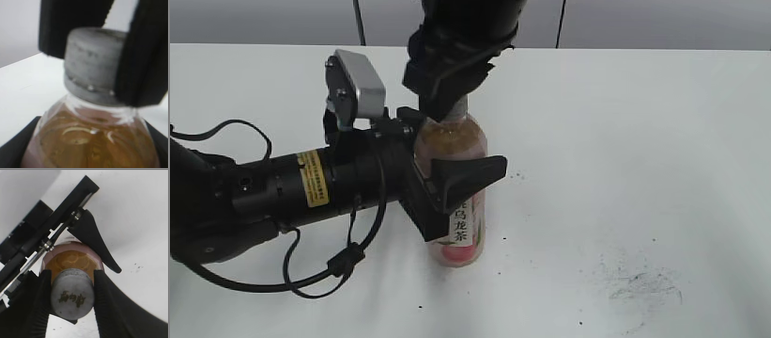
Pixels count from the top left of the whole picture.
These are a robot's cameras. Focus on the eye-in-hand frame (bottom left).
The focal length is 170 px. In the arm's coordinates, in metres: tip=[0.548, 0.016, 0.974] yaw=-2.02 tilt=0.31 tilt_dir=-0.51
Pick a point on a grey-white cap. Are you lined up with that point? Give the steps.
Grey-white cap: pixel (71, 294)
Going straight down, the gripper lands at: (73, 283)
Gap right in the picture ≈ -0.001 m
Gap up in the picture ≈ -0.002 m
Picture right, in the arm's axes = (cos(yaw), sin(yaw)) = (cos(-2.02), sin(-2.02)) = (-0.434, -0.901)
Picture up, in the arm's axes = (-sin(yaw), cos(yaw)) = (0.901, -0.434)
Move = gap right · picture right + gap up · picture up = -0.001 · (-0.434, -0.901) + (-0.002) · (0.901, -0.434) = (-0.001, 0.002) m
Goal = tip + move = (0.548, 0.016) + (-0.001, 0.002) = (0.547, 0.018) m
Distance to move = √((-0.001)² + 0.002²) = 0.002 m
Lined up (within 0.02 m)? 0.002 < 0.02, so yes
